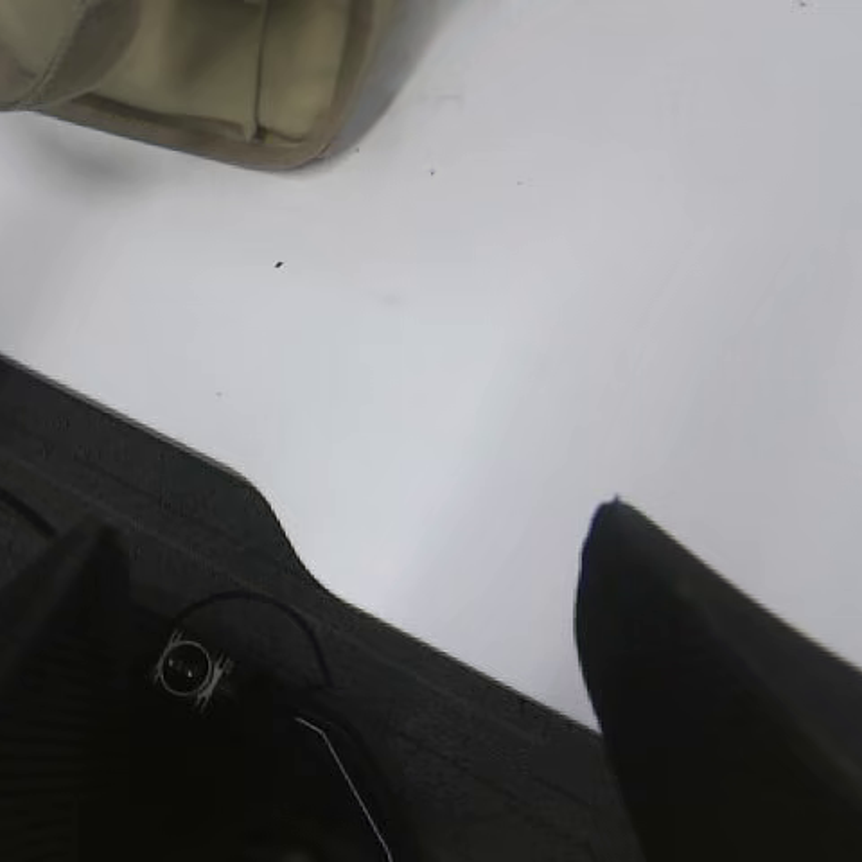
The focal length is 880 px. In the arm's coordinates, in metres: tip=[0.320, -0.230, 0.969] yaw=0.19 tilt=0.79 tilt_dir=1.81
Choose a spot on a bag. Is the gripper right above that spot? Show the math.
Bag: at (142, 74)
Where the gripper would land: (386, 717)
Offset right in the image ≈ -0.082 m
Offset up in the image ≈ 0.215 m
Image right, in the arm's axes = (cos(yaw), sin(yaw)) = (cos(0.19), sin(0.19)) = (0.982, 0.189)
Image up, in the arm's axes = (-sin(yaw), cos(yaw)) = (-0.189, 0.982)
Move = offset right · image right + offset up · image up = -0.082 · (0.982, 0.189) + 0.215 · (-0.189, 0.982) = (-0.121, 0.196) m
Goal = tip + move = (0.320, -0.230) + (-0.121, 0.196) = (0.199, -0.034) m
Length of the move = √((-0.121)² + 0.196²) = 0.230 m
Lined up (within 0.02 m)? 0.230 ≥ 0.02, so no
